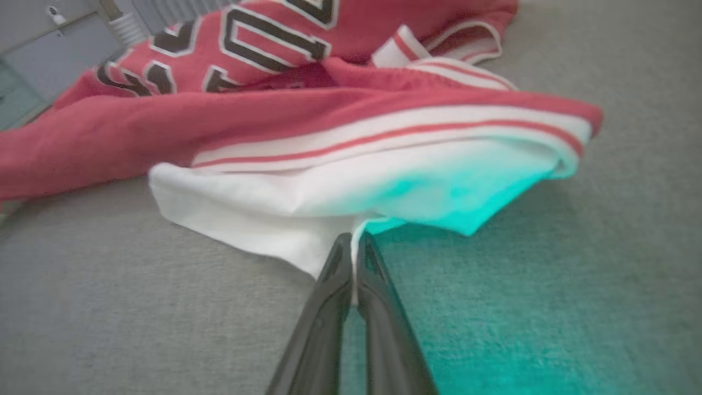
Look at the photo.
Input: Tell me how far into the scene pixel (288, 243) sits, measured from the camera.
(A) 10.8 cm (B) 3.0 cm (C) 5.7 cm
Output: (A) 10.8 cm
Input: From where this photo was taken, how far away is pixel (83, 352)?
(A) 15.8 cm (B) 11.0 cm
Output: (B) 11.0 cm
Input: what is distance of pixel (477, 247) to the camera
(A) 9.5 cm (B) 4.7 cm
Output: (A) 9.5 cm
